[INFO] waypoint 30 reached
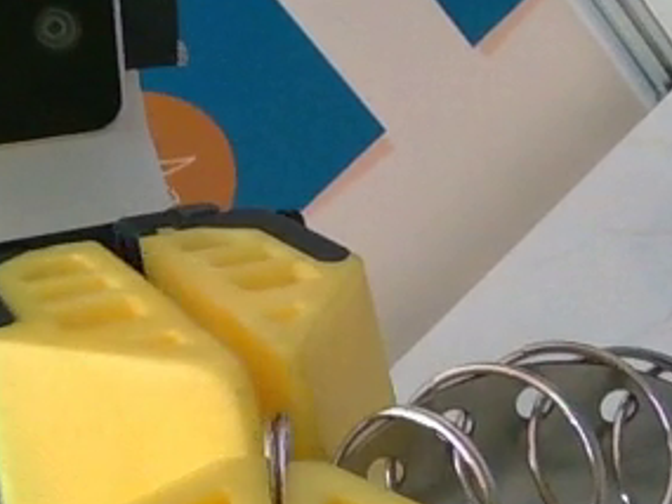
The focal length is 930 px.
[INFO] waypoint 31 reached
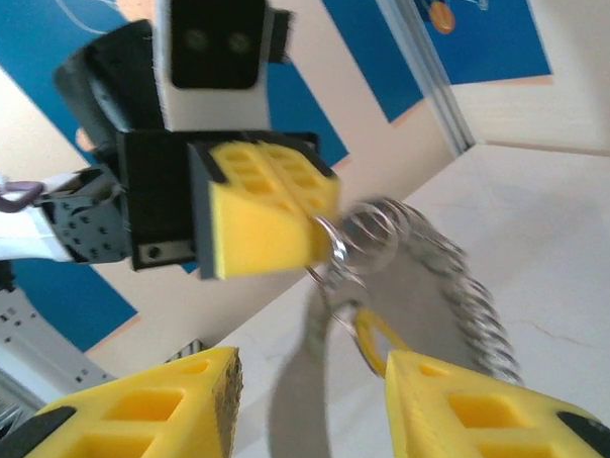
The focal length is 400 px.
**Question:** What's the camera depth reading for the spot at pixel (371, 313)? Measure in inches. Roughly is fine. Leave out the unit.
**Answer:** 5

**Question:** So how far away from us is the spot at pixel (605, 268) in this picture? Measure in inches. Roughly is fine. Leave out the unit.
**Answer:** 17

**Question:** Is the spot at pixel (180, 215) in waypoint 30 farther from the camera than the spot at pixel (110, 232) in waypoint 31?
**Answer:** no

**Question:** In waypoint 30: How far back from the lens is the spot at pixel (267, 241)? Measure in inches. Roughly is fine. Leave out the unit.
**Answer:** 6

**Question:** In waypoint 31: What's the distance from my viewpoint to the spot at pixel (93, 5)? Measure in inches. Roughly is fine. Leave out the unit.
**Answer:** 25

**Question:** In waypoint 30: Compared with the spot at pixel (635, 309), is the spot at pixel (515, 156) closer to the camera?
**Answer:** no

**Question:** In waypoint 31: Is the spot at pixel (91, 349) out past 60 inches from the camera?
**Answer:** no

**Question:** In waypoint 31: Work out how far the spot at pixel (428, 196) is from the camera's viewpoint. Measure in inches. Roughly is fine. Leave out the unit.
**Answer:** 30

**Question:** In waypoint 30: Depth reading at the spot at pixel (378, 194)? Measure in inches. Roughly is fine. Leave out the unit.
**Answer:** 32

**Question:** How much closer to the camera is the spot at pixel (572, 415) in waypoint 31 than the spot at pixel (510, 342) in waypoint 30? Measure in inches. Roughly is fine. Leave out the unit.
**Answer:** 25

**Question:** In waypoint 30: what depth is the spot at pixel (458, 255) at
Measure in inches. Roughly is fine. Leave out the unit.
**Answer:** 33

